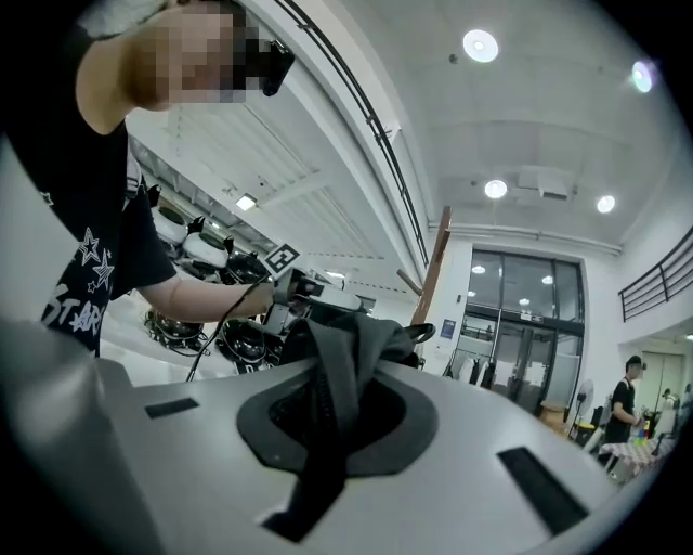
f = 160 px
Question: depth from camera for point (250,280)
In m, please. Leave out the unit.
Answer: 0.92

Question: Find out if point (364,159) is farther than 2 m from the camera
Answer: No.

Question: Would you say point (475,306) or point (249,307) is farther from the camera?
Answer: point (475,306)

Question: Give the depth of point (235,168) relative to the camera. In m, please. Leave out the unit.
Answer: 1.93

Question: distance point (250,280) and point (356,246)
In m, please. Leave out the unit.
Answer: 2.42

Question: Which one is more in the foreground, point (356,246) or point (483,284)?
Answer: point (356,246)

Question: Any idea how far point (364,159) is from point (483,284) in m? Leave out the unit.
Answer: 4.55

